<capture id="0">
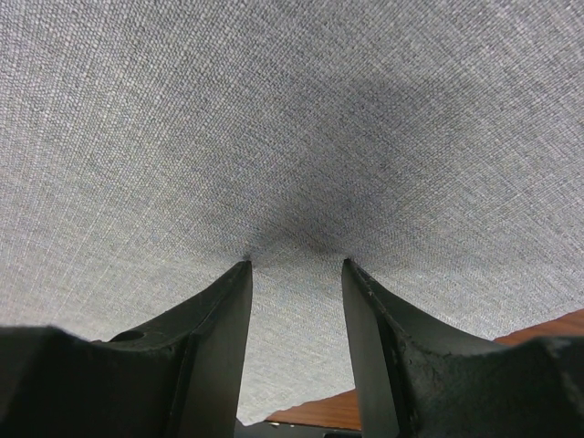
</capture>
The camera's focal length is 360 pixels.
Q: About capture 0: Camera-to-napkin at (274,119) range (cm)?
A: Approx. 10.3 centimeters.
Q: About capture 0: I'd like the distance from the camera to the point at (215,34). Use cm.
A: Approx. 8.7 centimeters.
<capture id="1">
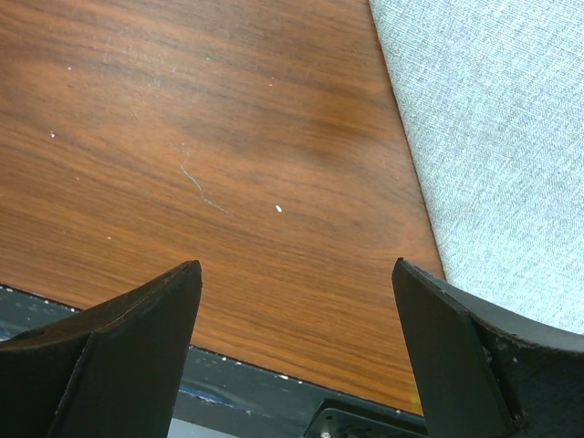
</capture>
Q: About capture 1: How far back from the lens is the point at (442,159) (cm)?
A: Approx. 20.5 centimeters.
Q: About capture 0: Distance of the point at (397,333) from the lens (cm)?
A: Approx. 7.5 centimeters.
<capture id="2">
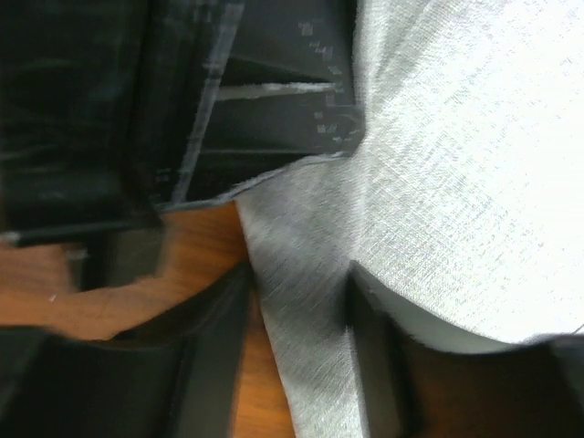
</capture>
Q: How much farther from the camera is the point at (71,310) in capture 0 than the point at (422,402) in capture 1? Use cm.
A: 8.9 centimeters.
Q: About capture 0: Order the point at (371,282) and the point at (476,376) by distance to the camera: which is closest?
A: The point at (476,376).
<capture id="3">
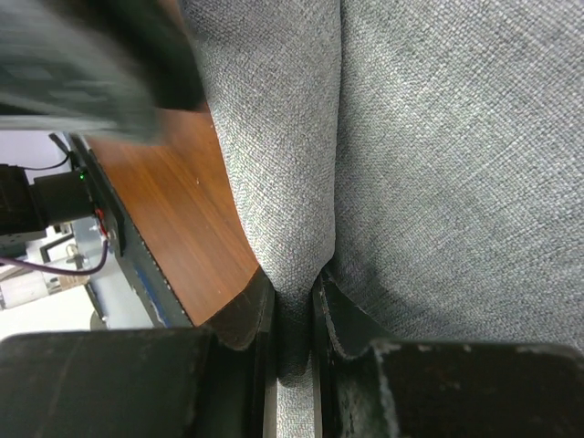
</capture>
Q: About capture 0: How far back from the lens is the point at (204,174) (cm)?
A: Approx. 12.0 centimeters.
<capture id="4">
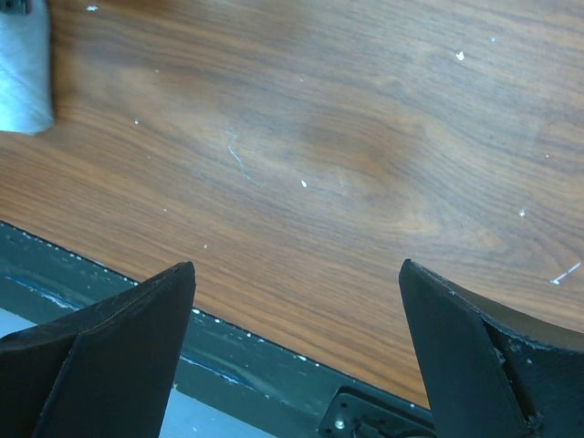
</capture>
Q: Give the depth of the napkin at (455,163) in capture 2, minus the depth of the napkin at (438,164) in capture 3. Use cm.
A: 5.6 centimeters.
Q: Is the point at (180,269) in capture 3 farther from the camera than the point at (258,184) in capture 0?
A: Yes.
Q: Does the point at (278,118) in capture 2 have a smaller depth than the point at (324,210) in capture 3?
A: Yes.
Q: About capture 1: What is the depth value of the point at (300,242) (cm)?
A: Approx. 25.0 centimeters.
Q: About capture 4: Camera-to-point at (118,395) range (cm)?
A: Approx. 8.8 centimeters.
